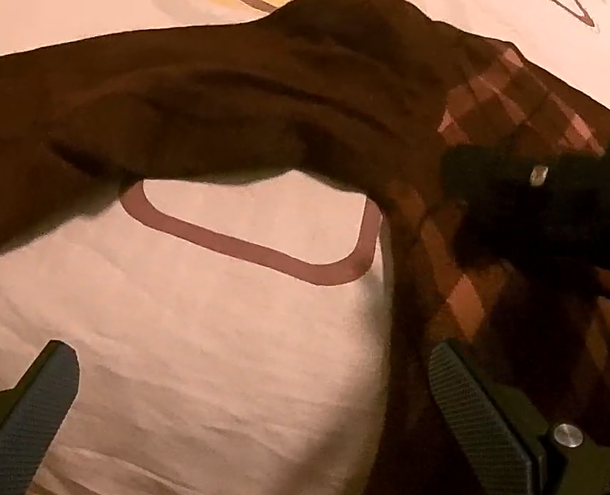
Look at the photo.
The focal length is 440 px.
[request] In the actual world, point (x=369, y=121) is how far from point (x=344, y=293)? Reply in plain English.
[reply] Around 86 mm.
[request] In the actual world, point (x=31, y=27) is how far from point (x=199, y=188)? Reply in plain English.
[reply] Around 161 mm.
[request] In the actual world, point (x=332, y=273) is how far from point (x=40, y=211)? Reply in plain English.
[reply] Around 115 mm.
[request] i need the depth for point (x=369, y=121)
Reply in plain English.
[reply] Around 201 mm.
